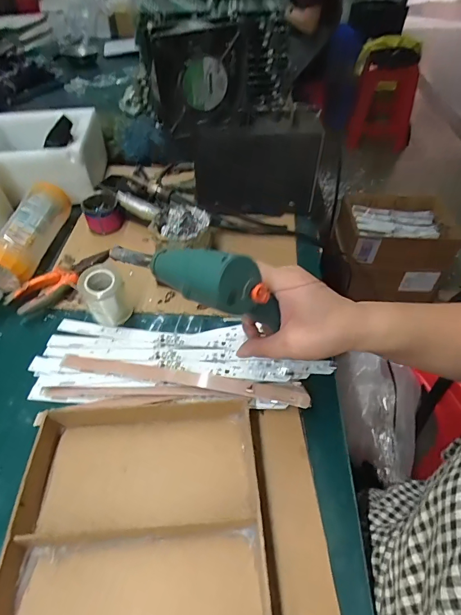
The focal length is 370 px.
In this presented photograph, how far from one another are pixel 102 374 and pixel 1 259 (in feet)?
0.68

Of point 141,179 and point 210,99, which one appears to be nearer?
point 210,99

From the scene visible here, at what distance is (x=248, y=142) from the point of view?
1.744 feet

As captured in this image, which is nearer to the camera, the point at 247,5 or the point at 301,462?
the point at 301,462

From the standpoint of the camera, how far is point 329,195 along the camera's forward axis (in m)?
1.93

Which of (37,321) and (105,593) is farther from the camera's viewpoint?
(37,321)

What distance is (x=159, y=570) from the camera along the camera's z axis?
30.9 centimetres

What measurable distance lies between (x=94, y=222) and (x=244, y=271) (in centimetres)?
39.5

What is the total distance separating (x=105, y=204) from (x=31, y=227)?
0.12 metres

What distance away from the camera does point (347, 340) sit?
12.43 inches

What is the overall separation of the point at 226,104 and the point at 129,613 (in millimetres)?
550

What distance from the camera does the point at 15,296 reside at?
48.8 centimetres

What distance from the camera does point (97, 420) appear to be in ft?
1.24

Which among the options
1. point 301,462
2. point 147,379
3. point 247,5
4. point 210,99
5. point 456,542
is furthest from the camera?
point 247,5

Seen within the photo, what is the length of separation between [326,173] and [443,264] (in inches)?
44.60

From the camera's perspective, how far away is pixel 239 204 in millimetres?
604

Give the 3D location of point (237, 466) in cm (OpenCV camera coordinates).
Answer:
(0.7, 15.0, 35.2)

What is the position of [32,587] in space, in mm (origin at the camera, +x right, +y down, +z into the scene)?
(-160, 227, 302)

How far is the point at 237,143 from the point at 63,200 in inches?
11.28

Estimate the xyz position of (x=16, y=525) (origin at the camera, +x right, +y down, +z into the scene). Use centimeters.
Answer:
(-17.4, 17.7, 30.3)

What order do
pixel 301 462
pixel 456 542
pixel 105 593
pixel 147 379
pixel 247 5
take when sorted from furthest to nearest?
1. pixel 247 5
2. pixel 147 379
3. pixel 301 462
4. pixel 105 593
5. pixel 456 542

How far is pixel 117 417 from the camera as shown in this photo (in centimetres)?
38.1

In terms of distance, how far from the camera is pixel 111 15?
1414 millimetres
